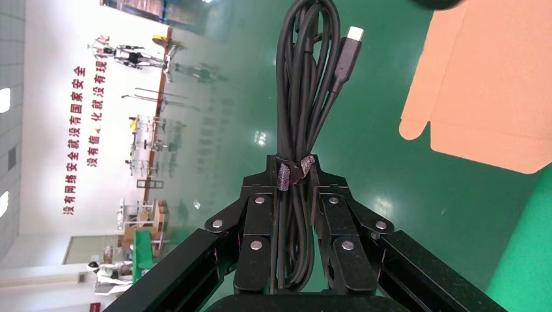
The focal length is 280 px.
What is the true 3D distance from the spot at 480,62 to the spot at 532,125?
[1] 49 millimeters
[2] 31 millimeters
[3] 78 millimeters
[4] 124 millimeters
[4] 124 millimeters
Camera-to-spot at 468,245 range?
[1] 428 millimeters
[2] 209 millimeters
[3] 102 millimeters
[1] 428 millimeters
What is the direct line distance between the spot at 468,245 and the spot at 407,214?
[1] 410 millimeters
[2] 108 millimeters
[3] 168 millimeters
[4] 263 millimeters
[2] 108 millimeters
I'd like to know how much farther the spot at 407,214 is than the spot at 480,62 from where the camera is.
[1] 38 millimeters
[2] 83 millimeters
[2] 83 millimeters
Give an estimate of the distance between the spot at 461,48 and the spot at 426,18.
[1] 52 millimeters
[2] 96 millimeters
[2] 96 millimeters
